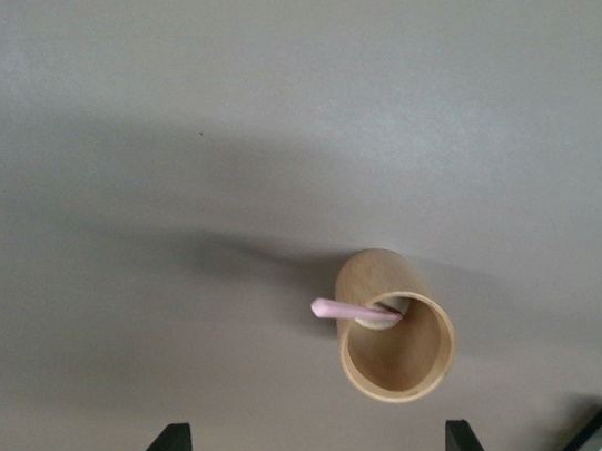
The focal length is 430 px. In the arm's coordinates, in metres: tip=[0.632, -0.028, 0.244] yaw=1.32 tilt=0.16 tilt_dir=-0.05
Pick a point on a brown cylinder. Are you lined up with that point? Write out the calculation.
Brown cylinder: at (414, 370)
Where the gripper would land: (325, 263)
Offset right in the image ≈ 0.064 m
Offset up in the image ≈ -0.058 m
Image right, in the arm's axes = (cos(yaw), sin(yaw)) = (cos(1.32), sin(1.32)) = (0.248, 0.969)
Image up, in the arm's axes = (-sin(yaw), cos(yaw)) = (-0.969, 0.248)
Move = offset right × image right + offset up × image up = 0.064 × (0.248, 0.969) + (-0.058) × (-0.969, 0.248) = (0.072, 0.048) m
New position = tip + move = (0.632, -0.028) + (0.072, 0.048) = (0.704, 0.020) m
Length of the move = √(0.072² + 0.048²) = 0.087 m
Lined up (within 0.02 m)? 0.087 ≥ 0.02, so no
